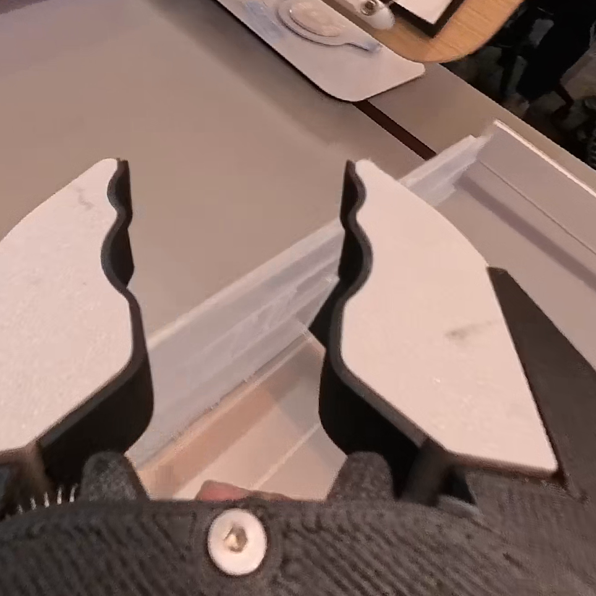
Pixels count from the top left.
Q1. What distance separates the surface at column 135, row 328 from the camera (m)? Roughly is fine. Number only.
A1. 0.08

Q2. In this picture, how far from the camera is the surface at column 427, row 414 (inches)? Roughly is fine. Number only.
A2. 3

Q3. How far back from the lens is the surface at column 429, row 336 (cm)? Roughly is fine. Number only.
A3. 8

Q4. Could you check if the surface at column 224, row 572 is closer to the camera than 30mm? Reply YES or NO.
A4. NO

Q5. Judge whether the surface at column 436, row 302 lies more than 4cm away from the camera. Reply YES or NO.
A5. YES

